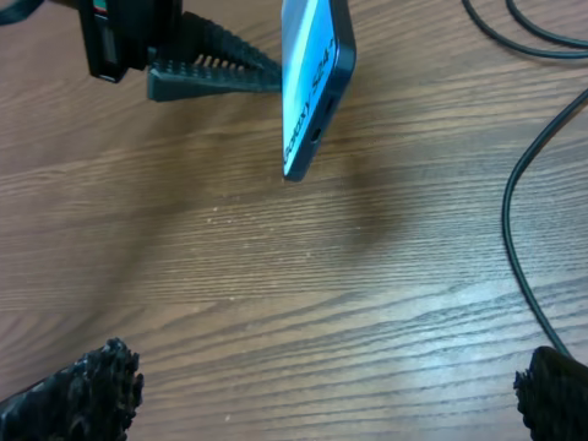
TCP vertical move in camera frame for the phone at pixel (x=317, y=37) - Up
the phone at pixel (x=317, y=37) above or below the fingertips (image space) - Above
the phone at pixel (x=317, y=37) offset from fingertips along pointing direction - 109 mm
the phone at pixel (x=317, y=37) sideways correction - 9 mm left
